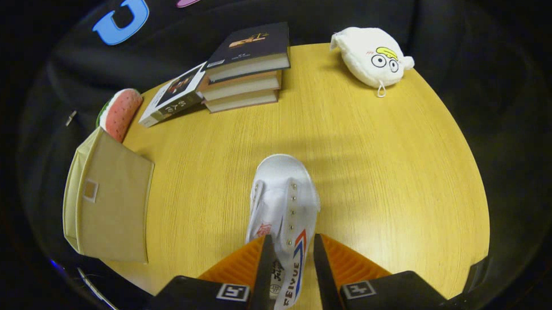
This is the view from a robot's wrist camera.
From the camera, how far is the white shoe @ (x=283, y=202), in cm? about 20.4 centimeters
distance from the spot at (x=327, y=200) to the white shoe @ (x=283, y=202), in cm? about 7.4 centimeters
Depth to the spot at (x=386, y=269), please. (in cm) about 16.7 centimeters
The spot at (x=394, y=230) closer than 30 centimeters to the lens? yes
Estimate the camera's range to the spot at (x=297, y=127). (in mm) about 326 millimeters
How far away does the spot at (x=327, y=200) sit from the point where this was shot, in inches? about 9.6 inches
